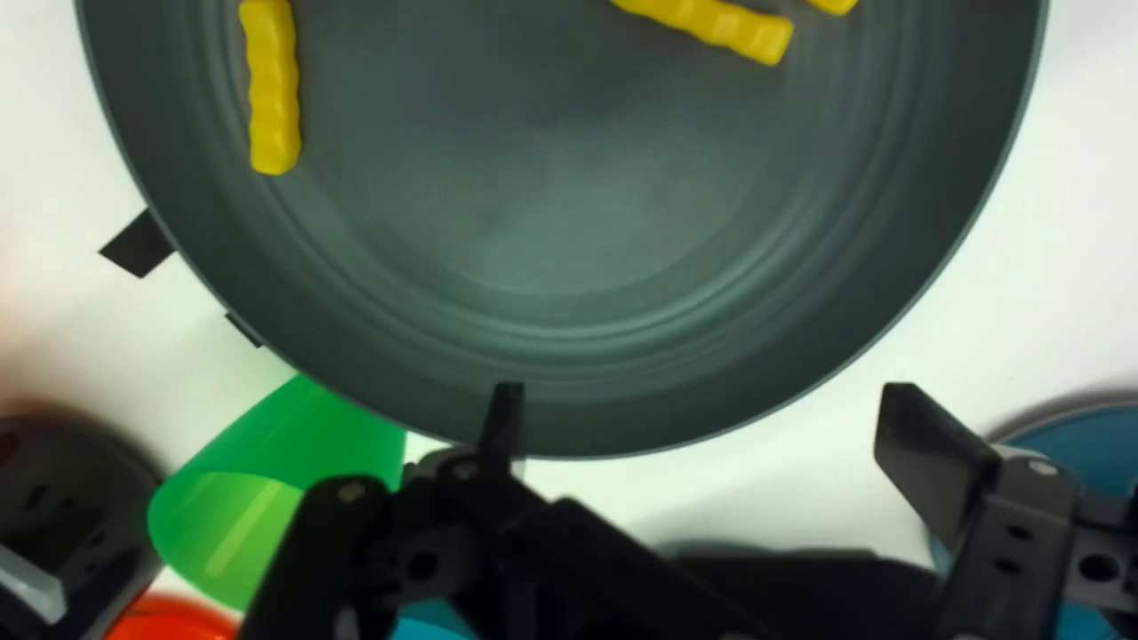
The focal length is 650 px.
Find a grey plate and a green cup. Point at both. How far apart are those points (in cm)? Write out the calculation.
Grey plate: pixel (551, 223), depth ≈ 23.0 cm
Green cup: pixel (347, 427), depth ≈ 24.1 cm
Gap in the image plane ≈ 10.6 cm
Depth gap = 24.1 - 23.0 = 1.1 cm
Total distance = sqrt(gap in the image plane^2 + depth gap^2) = sqrt(10.6^2 + 1.1^2) = 10.7 cm
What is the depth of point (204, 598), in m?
0.38
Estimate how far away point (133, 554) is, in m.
0.30
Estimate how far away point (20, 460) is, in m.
0.28
